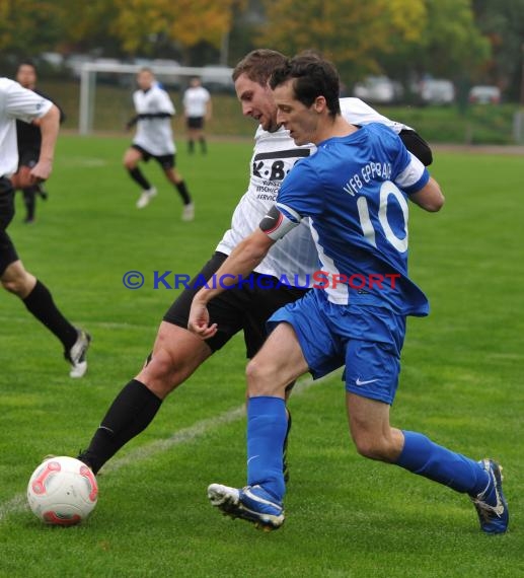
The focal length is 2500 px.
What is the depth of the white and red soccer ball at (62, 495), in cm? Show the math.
Endpoints: (26, 490), (98, 490)
Physical span: about 28.7 cm
Apparent span = 98 - 26 = 72 px
Distance = focal length * physical span / apparent span = 2500 * 28.7 / 72 = 996.5 cm
